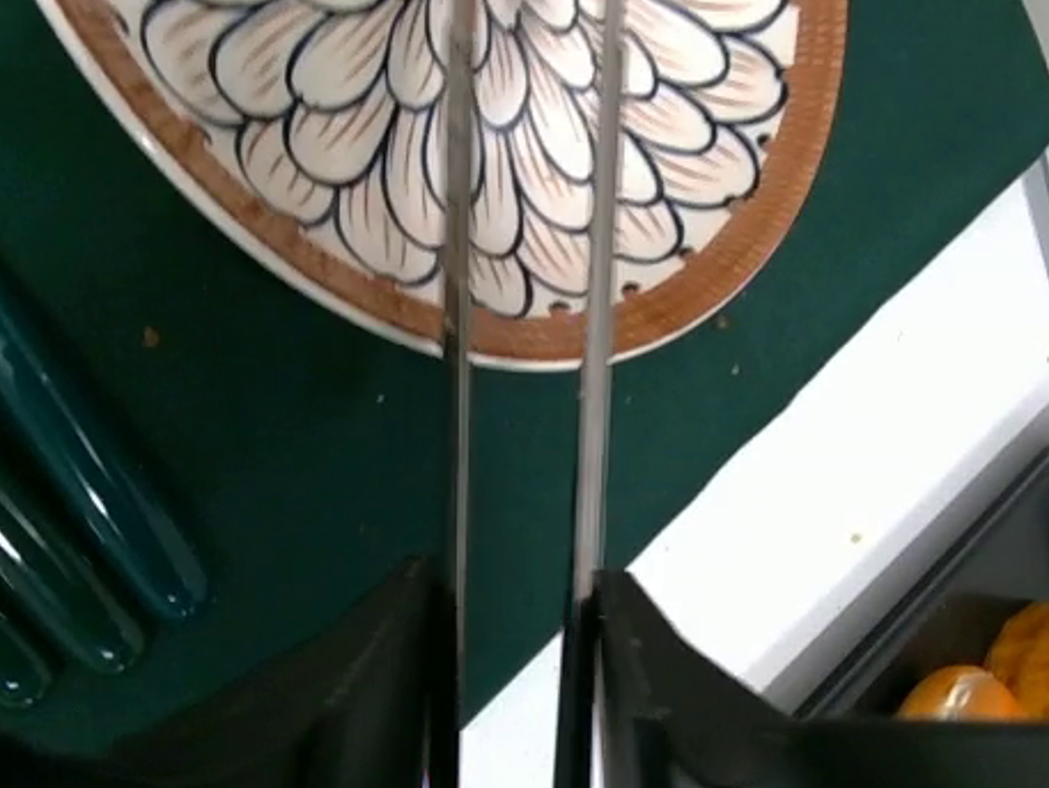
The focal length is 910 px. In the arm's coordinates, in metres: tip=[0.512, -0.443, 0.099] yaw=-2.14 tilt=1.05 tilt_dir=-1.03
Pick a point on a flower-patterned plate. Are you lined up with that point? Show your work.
Flower-patterned plate: at (267, 53)
Where the gripper would land if lowered straight down: (351, 557)
Error right in the image ≈ -0.026 m
Error up in the image ≈ 0.100 m
Image right, in the arm's axes = (cos(yaw), sin(yaw)) = (cos(-2.14), sin(-2.14)) = (-0.539, -0.842)
Image up, in the arm's axes = (-sin(yaw), cos(yaw)) = (0.842, -0.539)
Move = error right × image right + error up × image up = -0.026 × (-0.539, -0.842) + 0.100 × (0.842, -0.539) = (0.098, -0.032) m
New position = tip + move = (0.512, -0.443) + (0.098, -0.032) = (0.610, -0.475) m
Distance to move = √(0.098² + (-0.032)²) = 0.103 m
Lined up (within 0.02 m)? 0.103 ≥ 0.02, so no
